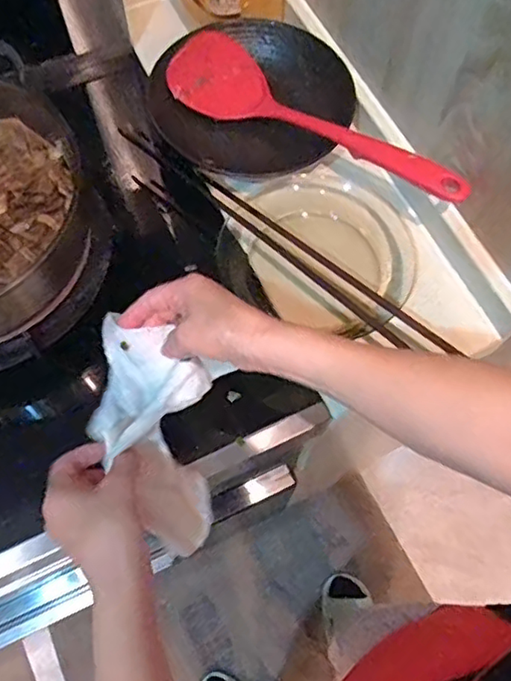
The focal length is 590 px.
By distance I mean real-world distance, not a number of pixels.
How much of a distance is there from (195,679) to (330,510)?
0.414 m

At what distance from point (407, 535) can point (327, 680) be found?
0.324 m

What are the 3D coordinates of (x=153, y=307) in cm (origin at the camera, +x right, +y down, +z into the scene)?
(-8.1, -2.6, 47.2)

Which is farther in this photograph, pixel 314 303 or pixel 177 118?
pixel 177 118

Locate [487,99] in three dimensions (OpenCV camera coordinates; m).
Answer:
(0.192, -0.200, 0.486)

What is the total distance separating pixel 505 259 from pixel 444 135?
130mm

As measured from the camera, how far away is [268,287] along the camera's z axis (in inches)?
23.69

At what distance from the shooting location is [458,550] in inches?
48.82

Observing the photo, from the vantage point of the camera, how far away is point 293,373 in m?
0.424

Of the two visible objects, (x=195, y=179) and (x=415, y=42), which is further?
(x=195, y=179)

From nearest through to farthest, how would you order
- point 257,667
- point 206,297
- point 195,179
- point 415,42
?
point 206,297 < point 415,42 < point 195,179 < point 257,667

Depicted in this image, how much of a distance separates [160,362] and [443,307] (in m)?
0.290

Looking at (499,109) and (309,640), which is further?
(309,640)

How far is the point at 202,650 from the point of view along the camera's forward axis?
45.16 inches

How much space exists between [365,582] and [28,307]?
38.48 inches

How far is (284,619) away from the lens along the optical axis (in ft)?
3.921

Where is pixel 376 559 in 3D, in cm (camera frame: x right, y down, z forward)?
(25.4, 46.0, 124.8)

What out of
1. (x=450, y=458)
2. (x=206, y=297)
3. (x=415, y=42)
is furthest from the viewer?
(x=415, y=42)

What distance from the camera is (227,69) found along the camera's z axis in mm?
655

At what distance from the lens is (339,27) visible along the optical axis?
2.153 ft

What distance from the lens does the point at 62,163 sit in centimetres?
53.9

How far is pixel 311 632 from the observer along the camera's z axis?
1.184m

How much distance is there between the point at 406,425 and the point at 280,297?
23.7 centimetres
